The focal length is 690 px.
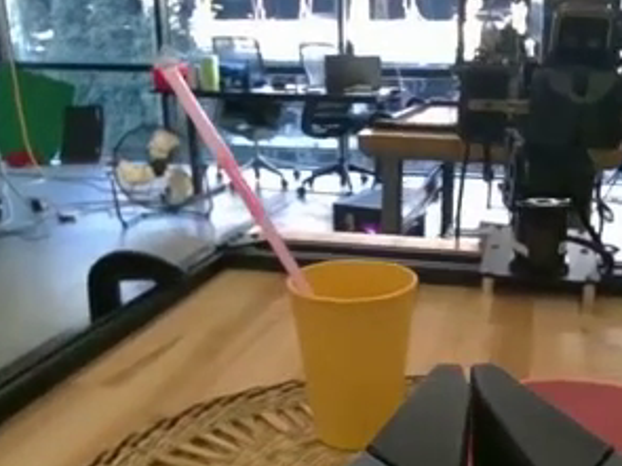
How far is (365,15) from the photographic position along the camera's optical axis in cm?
443.1

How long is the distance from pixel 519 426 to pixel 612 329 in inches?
23.39

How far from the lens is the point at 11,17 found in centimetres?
506.4

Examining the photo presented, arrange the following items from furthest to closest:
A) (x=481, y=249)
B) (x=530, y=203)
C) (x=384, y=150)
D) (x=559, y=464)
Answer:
(x=384, y=150)
(x=481, y=249)
(x=530, y=203)
(x=559, y=464)

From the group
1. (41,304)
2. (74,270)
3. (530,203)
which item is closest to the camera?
(530,203)

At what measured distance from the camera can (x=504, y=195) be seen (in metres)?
0.702

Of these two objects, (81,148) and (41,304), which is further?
(81,148)

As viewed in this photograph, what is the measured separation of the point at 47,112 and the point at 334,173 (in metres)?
2.109

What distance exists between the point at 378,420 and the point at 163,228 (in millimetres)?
4051

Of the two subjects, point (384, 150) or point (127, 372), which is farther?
point (384, 150)

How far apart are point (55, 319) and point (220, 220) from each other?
161.8cm

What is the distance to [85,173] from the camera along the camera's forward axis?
17.890 ft

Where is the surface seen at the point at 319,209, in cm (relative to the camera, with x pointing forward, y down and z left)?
(377.1, -12.0, -6.1)

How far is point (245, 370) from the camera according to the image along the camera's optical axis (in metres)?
0.558

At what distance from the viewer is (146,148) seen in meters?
5.141

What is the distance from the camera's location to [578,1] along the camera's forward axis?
539mm

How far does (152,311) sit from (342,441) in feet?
1.043

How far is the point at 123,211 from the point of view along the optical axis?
474.9 centimetres

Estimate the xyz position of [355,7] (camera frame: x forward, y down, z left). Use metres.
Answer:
(4.445, -1.427, -0.300)

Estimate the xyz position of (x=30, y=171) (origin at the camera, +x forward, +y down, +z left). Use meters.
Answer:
(5.286, -0.426, 1.989)

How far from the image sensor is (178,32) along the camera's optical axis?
4.812 metres

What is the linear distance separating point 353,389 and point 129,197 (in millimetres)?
4686

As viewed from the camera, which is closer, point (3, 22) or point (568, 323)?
point (568, 323)
